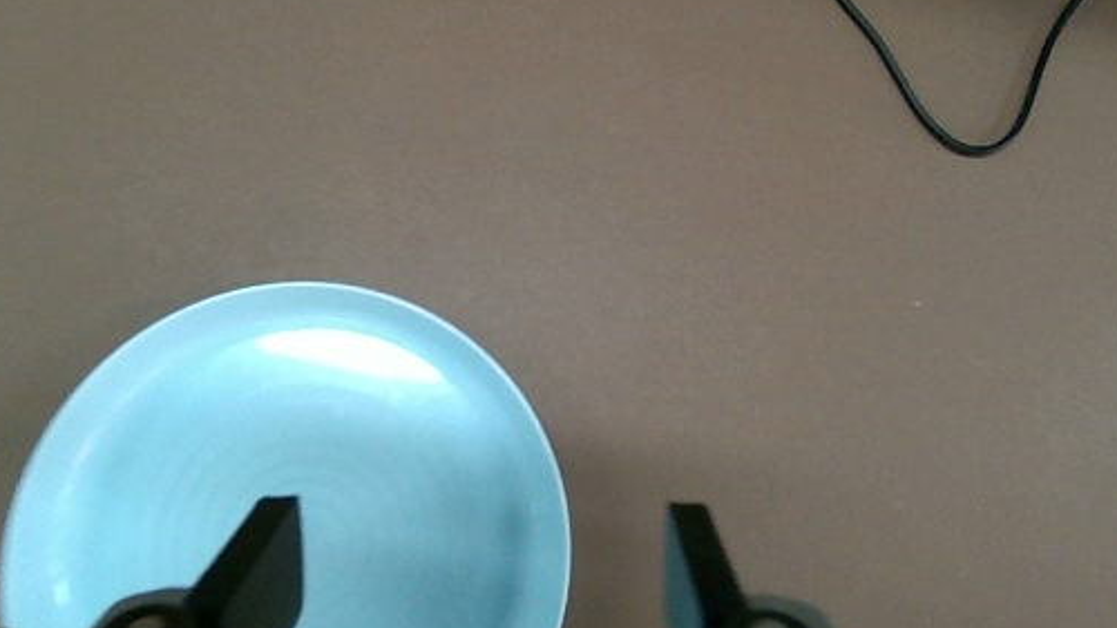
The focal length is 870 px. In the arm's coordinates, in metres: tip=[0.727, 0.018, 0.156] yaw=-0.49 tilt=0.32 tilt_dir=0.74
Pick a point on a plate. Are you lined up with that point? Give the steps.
Plate: pixel (333, 396)
Where the gripper would land: (466, 472)
Offset right in the image ≈ -0.047 m
Offset up in the image ≈ 0.028 m
Image right, in the arm's axes = (cos(yaw), sin(yaw)) = (cos(-0.49), sin(-0.49)) = (0.882, -0.471)
Image up, in the arm's axes = (-sin(yaw), cos(yaw)) = (0.471, 0.882)
Move = offset right * image right + offset up * image up = -0.047 * (0.882, -0.471) + 0.028 * (0.471, 0.882) = (-0.028, 0.047) m
New position = tip + move = (0.727, 0.018) + (-0.028, 0.047) = (0.699, 0.065) m
Length of the move = sqrt((-0.028)^2 + 0.047^2) = 0.055 m
Lined up (within 0.02 m)? 0.055 >= 0.02, so no
